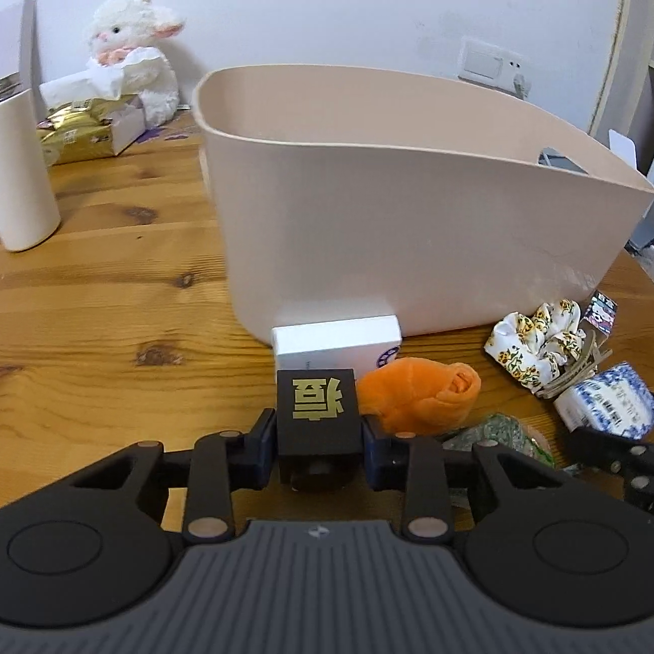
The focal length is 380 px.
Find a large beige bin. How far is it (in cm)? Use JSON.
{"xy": [419, 201], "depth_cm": 12.9}
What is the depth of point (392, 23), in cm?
48.4
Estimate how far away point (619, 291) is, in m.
0.280
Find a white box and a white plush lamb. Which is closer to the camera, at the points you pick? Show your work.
White box: pixel (338, 342), depth ≈ 17.0 cm
White plush lamb: pixel (132, 56), depth ≈ 37.1 cm
Depths: 17.0 < 37.1
Closer to the camera: white box
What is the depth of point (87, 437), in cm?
15.4
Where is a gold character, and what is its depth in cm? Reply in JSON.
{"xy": [318, 410], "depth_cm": 13.3}
